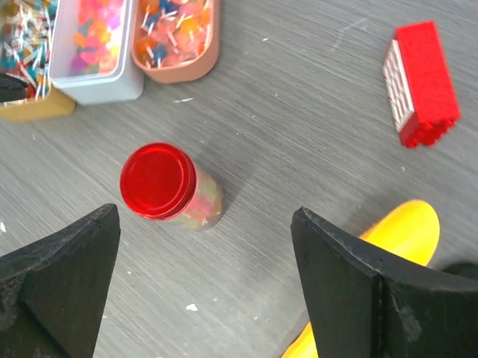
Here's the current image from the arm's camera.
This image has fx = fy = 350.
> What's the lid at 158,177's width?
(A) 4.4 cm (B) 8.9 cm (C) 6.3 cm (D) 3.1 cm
C
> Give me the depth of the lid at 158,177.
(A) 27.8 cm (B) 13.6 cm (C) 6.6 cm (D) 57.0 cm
A
